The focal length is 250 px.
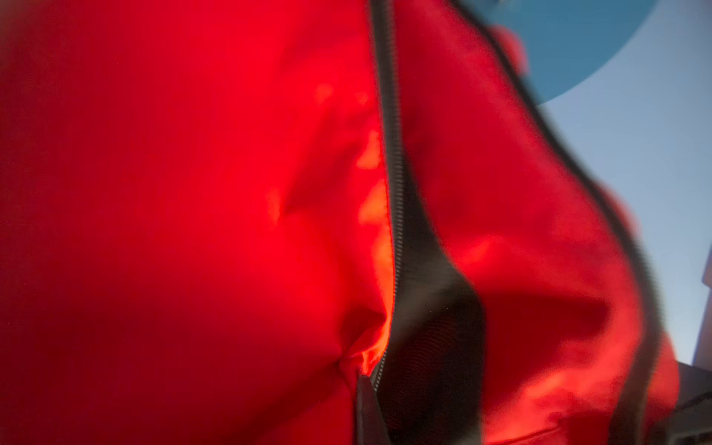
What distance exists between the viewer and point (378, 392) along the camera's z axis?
4.63 inches

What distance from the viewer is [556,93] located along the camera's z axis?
18.56 inches

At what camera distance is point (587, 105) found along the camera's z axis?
45.1cm

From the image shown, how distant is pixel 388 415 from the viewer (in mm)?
117

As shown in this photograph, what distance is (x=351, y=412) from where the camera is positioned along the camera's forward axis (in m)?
0.075

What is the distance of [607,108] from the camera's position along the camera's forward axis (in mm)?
438

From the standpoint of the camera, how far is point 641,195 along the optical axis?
429mm
